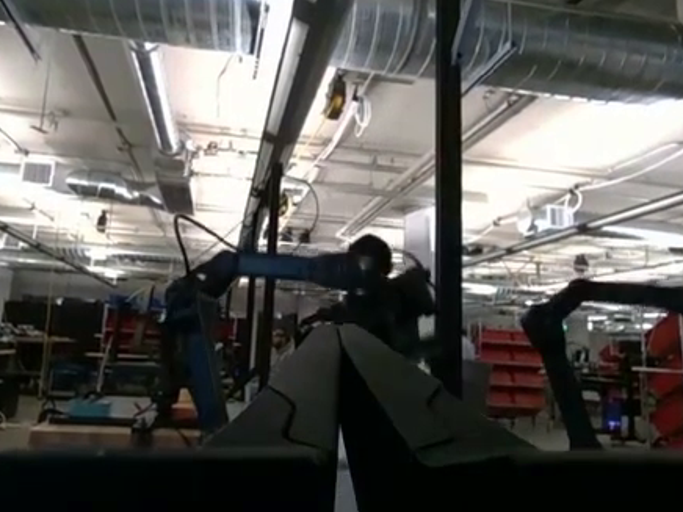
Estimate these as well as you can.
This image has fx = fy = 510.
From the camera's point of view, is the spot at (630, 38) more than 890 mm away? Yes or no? Yes.
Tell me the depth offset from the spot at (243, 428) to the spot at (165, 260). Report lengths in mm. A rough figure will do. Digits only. 4851
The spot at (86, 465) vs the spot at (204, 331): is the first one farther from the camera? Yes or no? No.
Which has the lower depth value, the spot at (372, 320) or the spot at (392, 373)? spot at (392, 373)
